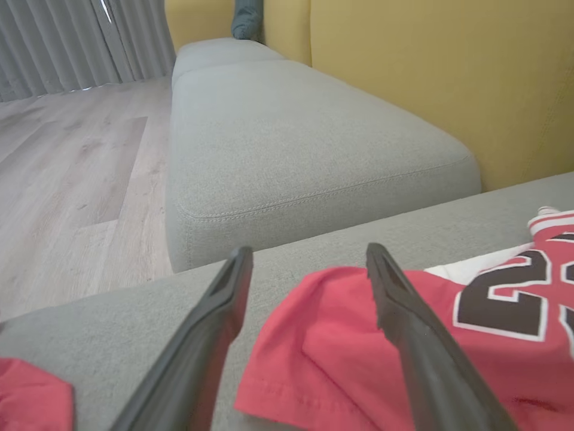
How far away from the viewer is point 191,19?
7.138 feet

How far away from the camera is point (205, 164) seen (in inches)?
19.83

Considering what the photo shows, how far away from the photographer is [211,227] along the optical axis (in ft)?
1.366

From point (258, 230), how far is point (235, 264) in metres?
0.329

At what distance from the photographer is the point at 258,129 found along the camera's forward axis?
0.575 m

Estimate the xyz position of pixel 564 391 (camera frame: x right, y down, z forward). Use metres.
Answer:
(0.133, 0.084, 0.122)

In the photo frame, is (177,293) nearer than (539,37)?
Yes

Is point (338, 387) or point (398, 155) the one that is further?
point (398, 155)

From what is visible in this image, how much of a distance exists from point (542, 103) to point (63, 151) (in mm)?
2005

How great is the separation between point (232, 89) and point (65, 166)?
1090mm

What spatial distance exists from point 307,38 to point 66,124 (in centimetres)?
171.6

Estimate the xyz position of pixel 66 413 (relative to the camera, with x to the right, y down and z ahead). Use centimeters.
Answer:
(-13.3, 11.9, 17.2)

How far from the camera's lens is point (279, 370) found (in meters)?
0.160

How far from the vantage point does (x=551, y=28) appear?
39.4 centimetres

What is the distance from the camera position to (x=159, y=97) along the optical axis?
2.405 metres

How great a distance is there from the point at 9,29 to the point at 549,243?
3.876 metres

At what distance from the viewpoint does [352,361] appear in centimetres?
14.6

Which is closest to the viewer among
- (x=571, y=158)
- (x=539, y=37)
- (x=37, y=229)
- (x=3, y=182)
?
(x=539, y=37)

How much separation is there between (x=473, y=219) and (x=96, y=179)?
143.2 centimetres

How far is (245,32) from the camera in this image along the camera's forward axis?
1.931 meters

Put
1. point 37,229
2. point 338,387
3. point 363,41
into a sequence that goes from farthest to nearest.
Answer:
1. point 37,229
2. point 363,41
3. point 338,387

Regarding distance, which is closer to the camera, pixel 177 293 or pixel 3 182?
pixel 177 293

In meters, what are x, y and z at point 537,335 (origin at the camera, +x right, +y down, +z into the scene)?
(0.117, 0.056, 0.123)
